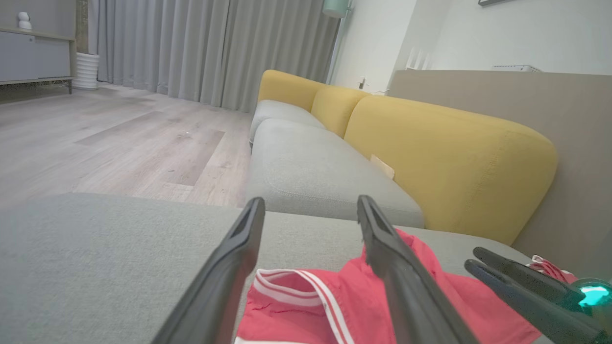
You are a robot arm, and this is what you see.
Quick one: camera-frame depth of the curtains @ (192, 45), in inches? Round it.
126 in

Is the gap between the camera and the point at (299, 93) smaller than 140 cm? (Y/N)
N

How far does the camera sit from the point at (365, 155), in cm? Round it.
136 cm

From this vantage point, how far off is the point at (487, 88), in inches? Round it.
41 in

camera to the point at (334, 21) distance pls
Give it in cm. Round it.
342 cm

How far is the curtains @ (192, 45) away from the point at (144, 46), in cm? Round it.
59 cm

